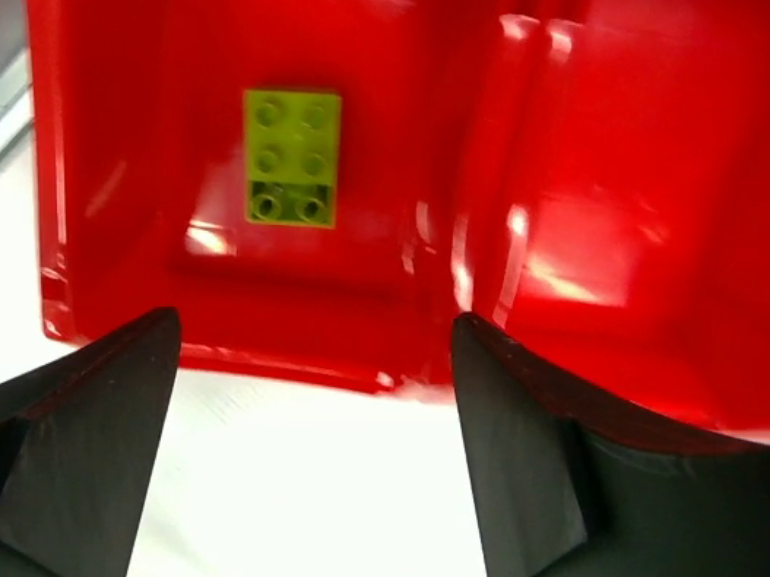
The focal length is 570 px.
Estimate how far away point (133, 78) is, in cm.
18.1
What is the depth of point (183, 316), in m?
0.217
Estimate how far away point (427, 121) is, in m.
0.209
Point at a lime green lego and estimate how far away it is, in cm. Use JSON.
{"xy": [290, 127], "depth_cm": 19.6}
